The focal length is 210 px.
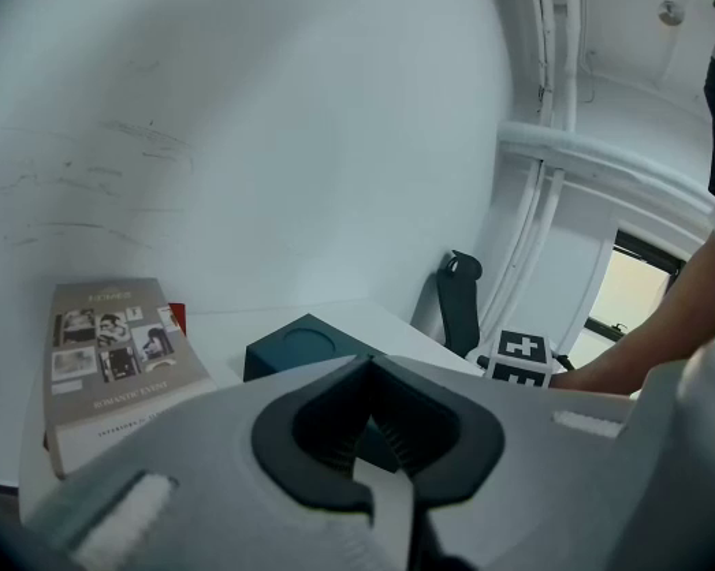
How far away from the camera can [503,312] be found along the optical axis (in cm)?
147.8

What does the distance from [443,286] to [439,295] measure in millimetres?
61

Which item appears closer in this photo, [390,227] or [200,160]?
[200,160]

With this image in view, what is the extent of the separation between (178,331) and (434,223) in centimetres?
94.7

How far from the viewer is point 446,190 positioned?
0.84 metres

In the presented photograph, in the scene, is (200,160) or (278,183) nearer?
(200,160)

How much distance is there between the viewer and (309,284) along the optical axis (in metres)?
0.52

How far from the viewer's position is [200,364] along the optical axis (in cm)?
19.9

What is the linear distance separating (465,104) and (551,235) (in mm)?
1375

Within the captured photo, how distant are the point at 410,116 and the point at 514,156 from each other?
169.7cm

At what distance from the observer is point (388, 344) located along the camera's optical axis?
0.50 meters

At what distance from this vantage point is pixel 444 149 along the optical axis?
0.69m

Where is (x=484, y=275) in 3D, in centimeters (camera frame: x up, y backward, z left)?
(6.9, -166.1, -113.3)

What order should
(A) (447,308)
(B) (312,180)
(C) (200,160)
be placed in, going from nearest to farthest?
1. (C) (200,160)
2. (B) (312,180)
3. (A) (447,308)

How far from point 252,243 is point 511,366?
442mm

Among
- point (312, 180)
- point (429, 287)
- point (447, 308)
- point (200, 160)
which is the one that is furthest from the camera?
point (429, 287)

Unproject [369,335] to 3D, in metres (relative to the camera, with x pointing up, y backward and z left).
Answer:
(-0.125, -0.512, -0.030)

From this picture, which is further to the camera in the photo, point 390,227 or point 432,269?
point 432,269

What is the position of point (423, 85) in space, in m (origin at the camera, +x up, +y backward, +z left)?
(0.618, -0.447, -0.203)

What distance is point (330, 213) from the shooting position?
466 mm

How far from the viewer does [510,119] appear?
122.8cm

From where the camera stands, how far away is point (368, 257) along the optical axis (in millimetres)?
648

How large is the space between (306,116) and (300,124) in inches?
0.90
